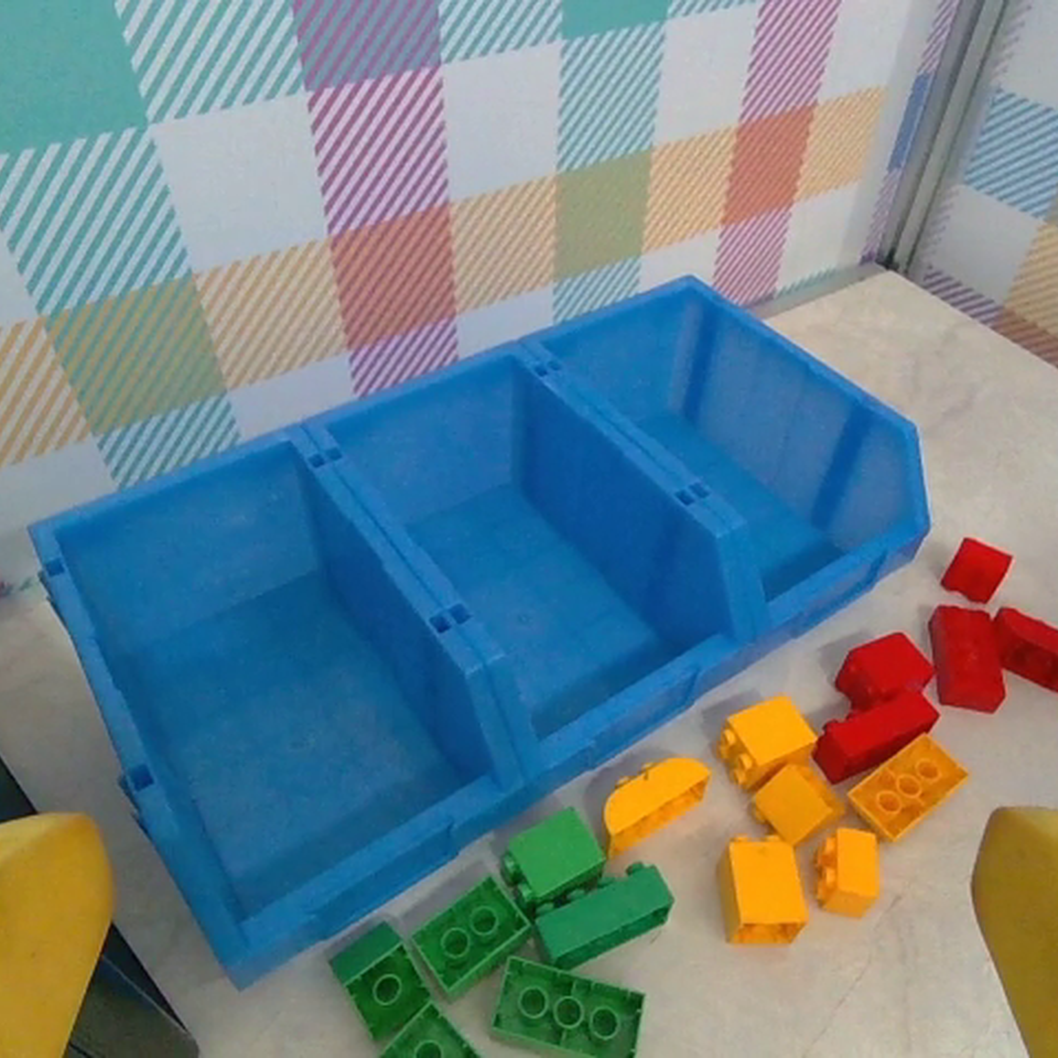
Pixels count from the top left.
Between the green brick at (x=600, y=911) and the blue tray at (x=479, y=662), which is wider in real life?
The blue tray

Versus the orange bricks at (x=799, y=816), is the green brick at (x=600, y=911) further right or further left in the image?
Left

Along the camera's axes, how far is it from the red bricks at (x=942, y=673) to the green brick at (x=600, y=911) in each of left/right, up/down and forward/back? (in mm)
Left 215 millimeters, then down 90 millimeters, then back 120 millimeters

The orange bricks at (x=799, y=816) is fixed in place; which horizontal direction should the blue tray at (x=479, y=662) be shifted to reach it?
Right

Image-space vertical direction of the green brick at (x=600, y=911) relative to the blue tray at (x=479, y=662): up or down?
Down

